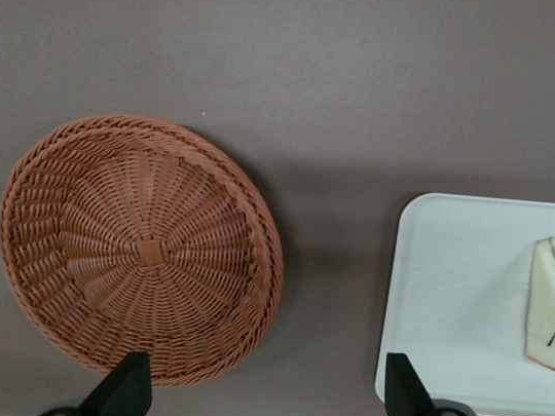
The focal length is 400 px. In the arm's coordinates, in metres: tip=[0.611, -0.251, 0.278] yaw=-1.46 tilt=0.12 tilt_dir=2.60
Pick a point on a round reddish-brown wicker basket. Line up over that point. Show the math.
Round reddish-brown wicker basket: at (140, 246)
Where the gripper would land: (305, 212)
Offset right in the picture ≈ -0.182 m
Offset up in the picture ≈ -0.035 m
Picture right, in the arm's axes = (cos(yaw), sin(yaw)) = (cos(-1.46), sin(-1.46)) = (0.111, -0.994)
Picture up, in the arm's axes = (-sin(yaw), cos(yaw)) = (0.994, 0.111)
Move = offset right · picture right + offset up · picture up = -0.182 · (0.111, -0.994) + (-0.035) · (0.994, 0.111) = (-0.055, 0.177) m
New position = tip + move = (0.611, -0.251) + (-0.055, 0.177) = (0.556, -0.074) m
Length of the move = √((-0.055)² + 0.177²) = 0.185 m
Already lined up (within 0.02 m)? 0.185 ≥ 0.02, so no
